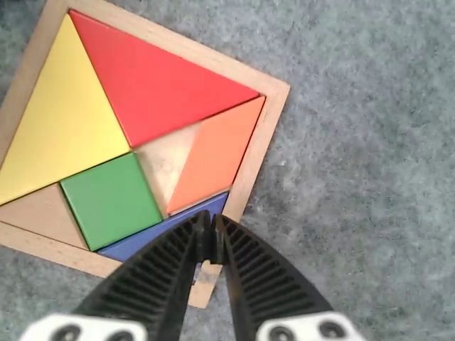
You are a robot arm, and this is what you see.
Q: What's the minimum gripper opening that fits around the green block? (Unit: centimeters) Reply in plain English.
A: Best guess: 3.5 cm.
